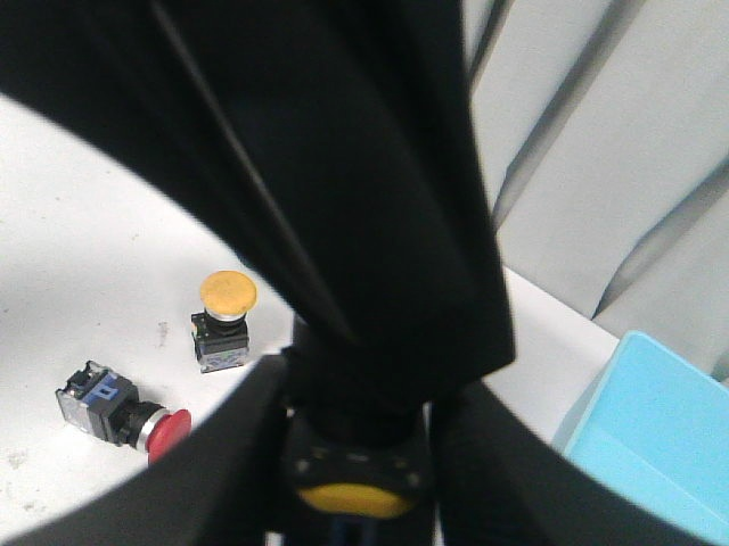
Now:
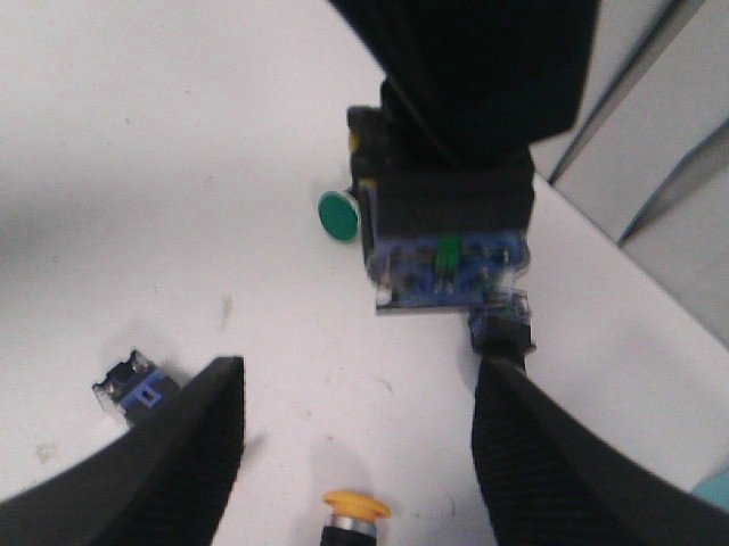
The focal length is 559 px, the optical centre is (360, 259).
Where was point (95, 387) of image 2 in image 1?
[57, 392]
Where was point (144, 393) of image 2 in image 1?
[101, 390]
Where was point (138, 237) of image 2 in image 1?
[77, 284]
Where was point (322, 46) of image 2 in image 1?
hidden
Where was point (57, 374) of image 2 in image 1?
[18, 398]
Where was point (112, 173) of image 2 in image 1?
[48, 237]
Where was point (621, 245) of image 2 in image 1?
hidden
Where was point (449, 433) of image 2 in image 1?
hidden
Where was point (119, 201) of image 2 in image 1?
[57, 258]
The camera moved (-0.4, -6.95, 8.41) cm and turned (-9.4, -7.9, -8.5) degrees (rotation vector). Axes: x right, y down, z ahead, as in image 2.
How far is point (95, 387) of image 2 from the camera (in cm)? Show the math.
Match in image 1: (57, 392)
Lens distortion: small
Corrected for the turn = (57, 392) rotated by (9.4, 7.9, 8.5) degrees = (146, 256)
Disparity in y = 256 - 387 = -131 px
Pixels from centre = 256 - 259 = -3 px
Depth = (focal length × move down - pixels from centre × move ahead) / disparity = (559 × (-6.95) - (-3) × 8.41) / (-131) = (-3885.05 - (-25.23)) / (-131) = -3859.82 / (-131) = 29.5 cm
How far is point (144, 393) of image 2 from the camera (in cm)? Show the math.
Match in image 1: (101, 390)
Lens distortion: small
Corrected for the turn = (101, 390) rotated by (9.4, 7.9, 8.5) degrees = (185, 261)
Disparity in y = 261 - 393 = -132 px
Pixels from centre = 261 - 259 = 2 px
Depth = (focal length × move down - pixels from centre × move ahead) / disparity = (559 × (-6.95) - 2 × 8.41) / (-132) = (-3885.05 - 16.82) / (-132) = -3901.87 / (-132) = 29.6 cm
